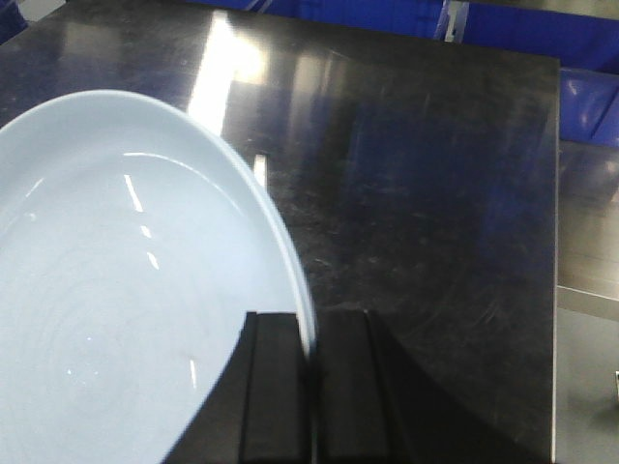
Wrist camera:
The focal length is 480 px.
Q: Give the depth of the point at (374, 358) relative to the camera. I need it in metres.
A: 0.097 meters
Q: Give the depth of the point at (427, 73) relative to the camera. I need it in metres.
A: 0.505 meters
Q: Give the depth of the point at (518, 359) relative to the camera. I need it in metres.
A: 0.285 meters
